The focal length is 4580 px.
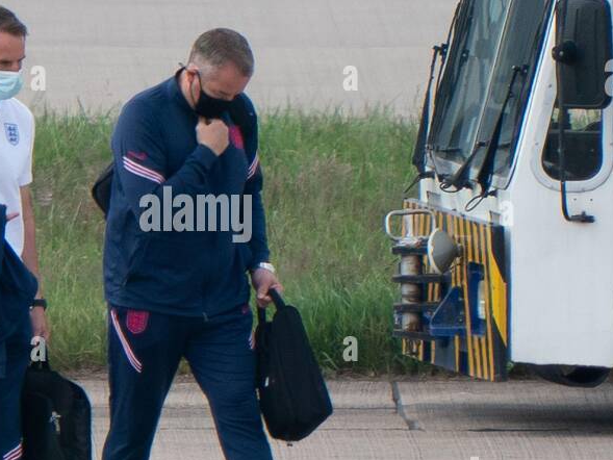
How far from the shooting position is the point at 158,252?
14.0m

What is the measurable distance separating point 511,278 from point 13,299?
673 cm

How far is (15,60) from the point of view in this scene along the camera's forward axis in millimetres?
13737

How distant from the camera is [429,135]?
886 inches

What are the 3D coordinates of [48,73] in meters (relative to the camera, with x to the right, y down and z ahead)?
(-2.22, -1.35, 39.44)

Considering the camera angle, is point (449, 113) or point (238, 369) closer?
point (238, 369)

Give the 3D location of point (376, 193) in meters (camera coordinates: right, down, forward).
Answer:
(0.47, -0.25, 30.62)

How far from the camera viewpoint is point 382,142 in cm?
3293

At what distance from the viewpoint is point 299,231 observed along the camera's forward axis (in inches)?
1149

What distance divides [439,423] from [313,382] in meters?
6.93

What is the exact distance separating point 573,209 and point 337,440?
1.45m

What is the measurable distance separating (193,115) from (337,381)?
952 cm

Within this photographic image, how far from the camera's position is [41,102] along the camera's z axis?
3756cm

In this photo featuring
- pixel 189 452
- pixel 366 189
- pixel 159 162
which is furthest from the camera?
pixel 366 189

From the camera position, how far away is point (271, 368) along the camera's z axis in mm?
14382

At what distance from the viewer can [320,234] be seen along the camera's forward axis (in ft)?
95.2

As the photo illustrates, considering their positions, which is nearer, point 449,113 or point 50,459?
point 50,459

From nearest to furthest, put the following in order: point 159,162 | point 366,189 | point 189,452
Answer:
point 159,162 < point 189,452 < point 366,189

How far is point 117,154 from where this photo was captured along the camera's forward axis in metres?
14.1

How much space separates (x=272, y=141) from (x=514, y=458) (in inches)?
544

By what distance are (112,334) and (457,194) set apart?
23.6 ft

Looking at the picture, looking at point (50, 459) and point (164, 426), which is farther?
point (164, 426)

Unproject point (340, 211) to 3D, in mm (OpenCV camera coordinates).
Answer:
(225, -119, 30016)
